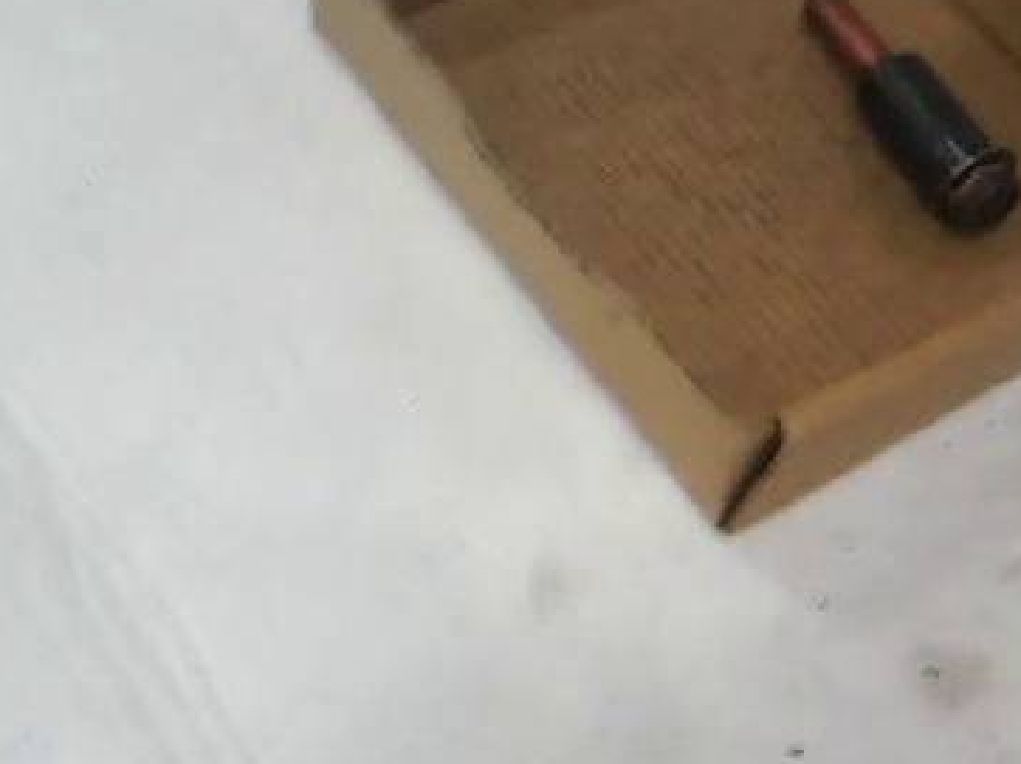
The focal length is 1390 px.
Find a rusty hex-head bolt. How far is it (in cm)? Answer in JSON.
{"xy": [963, 176], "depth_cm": 30.0}
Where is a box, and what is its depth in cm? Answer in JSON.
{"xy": [613, 83], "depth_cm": 31.1}
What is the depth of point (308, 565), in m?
0.242
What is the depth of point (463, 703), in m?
0.236
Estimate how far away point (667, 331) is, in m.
0.280
